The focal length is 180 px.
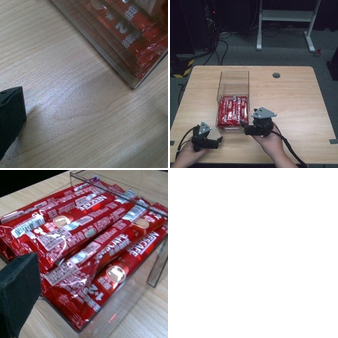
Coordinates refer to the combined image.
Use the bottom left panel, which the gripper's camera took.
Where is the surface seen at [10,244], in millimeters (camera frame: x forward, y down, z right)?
(155, -8, -62)

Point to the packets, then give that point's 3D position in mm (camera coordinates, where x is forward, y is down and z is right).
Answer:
(92,249), at (155, -4, 7)

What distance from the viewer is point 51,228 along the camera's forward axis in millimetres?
161

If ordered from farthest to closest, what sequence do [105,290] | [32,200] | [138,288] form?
[32,200] → [138,288] → [105,290]

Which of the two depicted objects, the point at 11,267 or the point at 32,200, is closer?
the point at 11,267

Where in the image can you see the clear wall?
(166, 252)

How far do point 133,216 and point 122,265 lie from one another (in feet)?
0.201

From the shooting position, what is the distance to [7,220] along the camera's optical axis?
0.575 ft

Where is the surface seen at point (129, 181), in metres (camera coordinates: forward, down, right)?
(0.336, -0.137, 0.088)

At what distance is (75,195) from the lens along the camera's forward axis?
0.202 metres

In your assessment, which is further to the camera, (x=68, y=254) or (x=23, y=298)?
(x=68, y=254)

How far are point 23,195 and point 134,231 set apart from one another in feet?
1.137

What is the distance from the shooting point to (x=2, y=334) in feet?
0.220

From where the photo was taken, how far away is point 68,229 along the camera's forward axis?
0.152m

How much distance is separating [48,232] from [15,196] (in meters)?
0.314

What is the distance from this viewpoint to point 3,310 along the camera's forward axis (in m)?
0.065

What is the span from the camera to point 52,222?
0.553 feet

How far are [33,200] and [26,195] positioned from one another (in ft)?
0.102

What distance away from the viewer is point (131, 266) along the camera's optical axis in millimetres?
149
